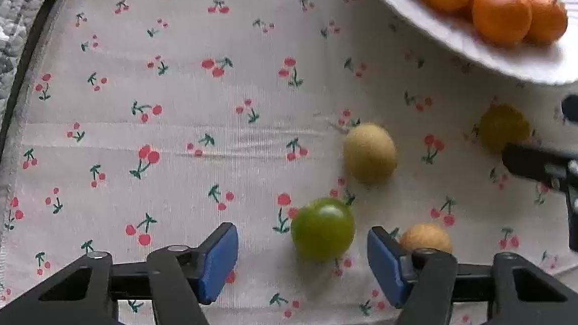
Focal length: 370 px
camera-frame move from the cherry-print cloth located at (193, 86) to the small tan fruit located at (426, 238): 0.11 m right, 0.07 m down and 0.04 m back
For the cherry-print cloth located at (193, 86) versus the green fruit located at (323, 229) in the camera frame, the vertical direction is up.
To place the small tan fruit located at (426, 238) at the green fruit located at (323, 229), the robot would have to move it horizontally to the left in the image.
The side of the image the cherry-print cloth located at (193, 86) must move toward to reach the pale yellow fruit located at (369, 154) is the right.
Sliding the pale yellow fruit located at (369, 154) over to the small tan fruit located at (426, 238) would move it in the image in this vertical direction: down.
If the green fruit located at (323, 229) were picked up and set down at the dull yellow fruit located at (503, 127), it would have traveled across the image to the right.
